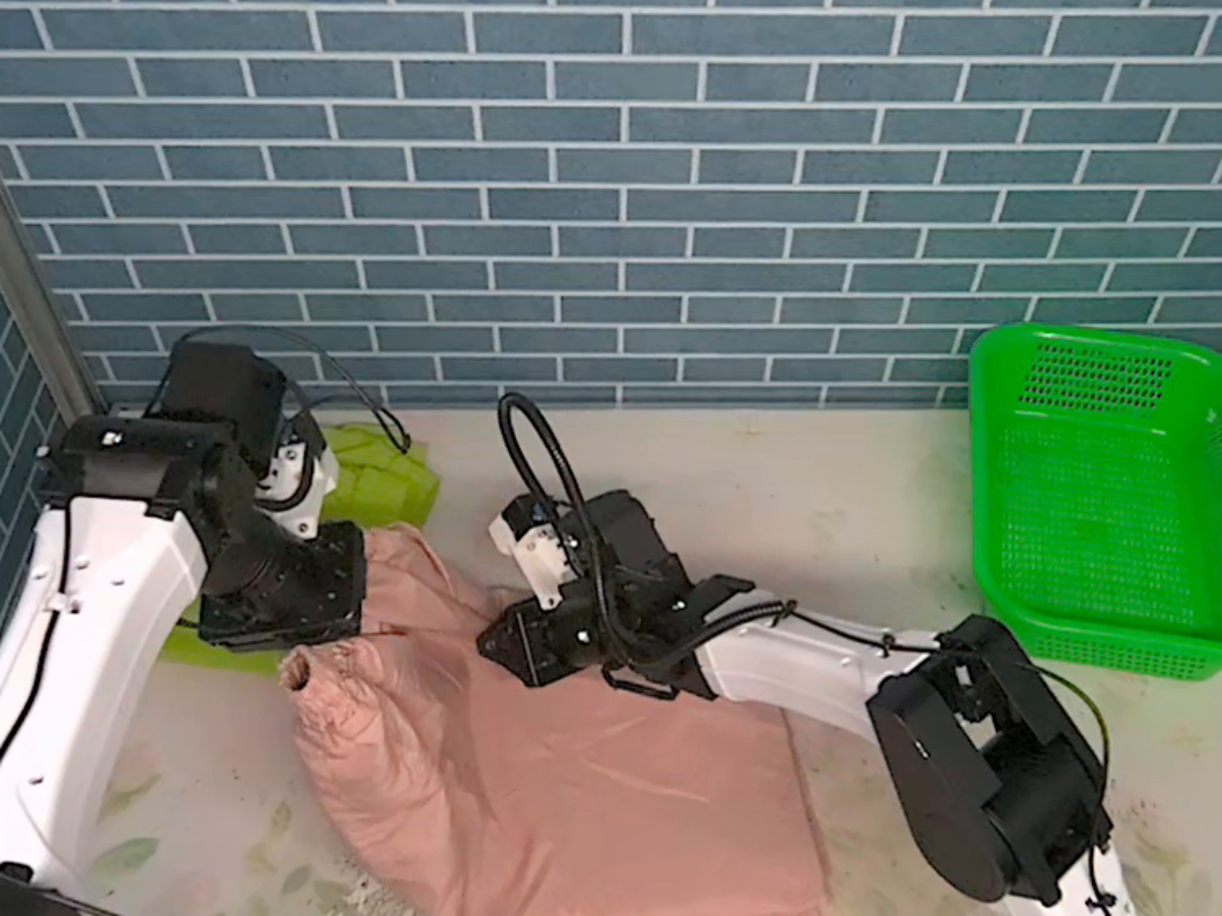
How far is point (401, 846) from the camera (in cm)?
81.8
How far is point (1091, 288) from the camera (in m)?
1.178
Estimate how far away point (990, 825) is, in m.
0.619
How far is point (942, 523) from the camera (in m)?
1.166
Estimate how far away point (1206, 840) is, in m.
0.953
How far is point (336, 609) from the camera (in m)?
0.716
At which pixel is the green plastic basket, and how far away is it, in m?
(1131, 493), 1.182 m
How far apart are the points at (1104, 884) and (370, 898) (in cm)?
53.4
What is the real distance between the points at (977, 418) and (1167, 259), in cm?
24.5
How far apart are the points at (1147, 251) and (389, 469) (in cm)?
75.0
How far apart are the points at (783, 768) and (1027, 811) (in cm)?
36.7
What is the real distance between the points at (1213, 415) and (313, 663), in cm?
90.9
